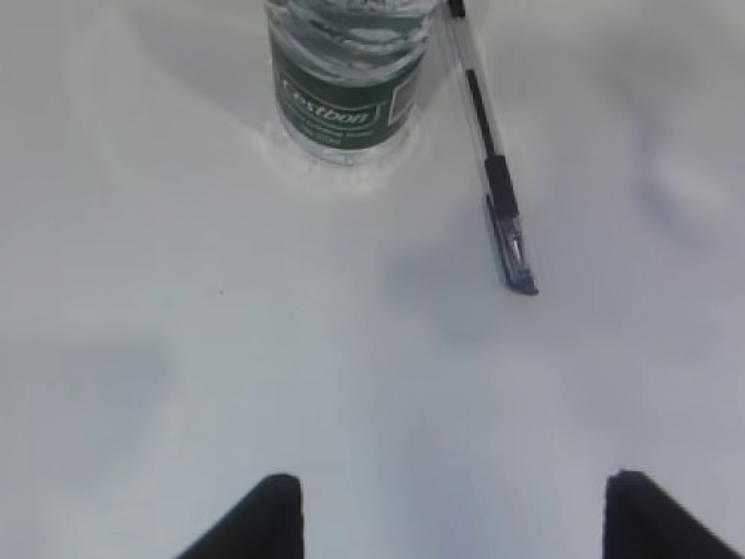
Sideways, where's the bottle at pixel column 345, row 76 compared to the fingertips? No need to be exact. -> Left by 4 centimetres
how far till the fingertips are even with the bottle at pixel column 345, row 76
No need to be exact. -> 17 centimetres
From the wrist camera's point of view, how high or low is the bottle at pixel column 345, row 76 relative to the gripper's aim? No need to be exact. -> Up by 6 centimetres
